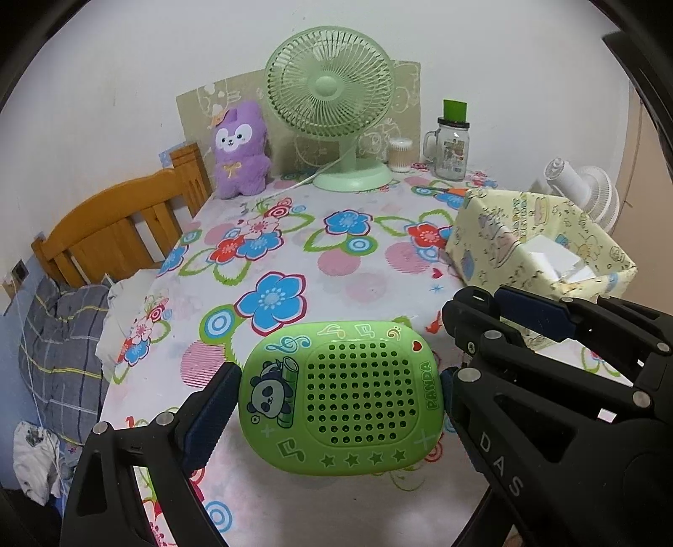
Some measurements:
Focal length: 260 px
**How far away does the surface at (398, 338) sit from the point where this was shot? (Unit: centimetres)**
12.0 cm, roughly.

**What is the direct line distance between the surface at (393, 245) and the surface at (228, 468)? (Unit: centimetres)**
Roughly 31.4 cm in a straight line.

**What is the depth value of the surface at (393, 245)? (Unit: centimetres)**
Estimated at 33.6 cm.

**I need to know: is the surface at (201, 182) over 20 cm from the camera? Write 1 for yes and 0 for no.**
1

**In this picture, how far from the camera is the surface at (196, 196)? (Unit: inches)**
Around 21.9 in.

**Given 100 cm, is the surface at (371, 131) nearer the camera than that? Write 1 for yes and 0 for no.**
1

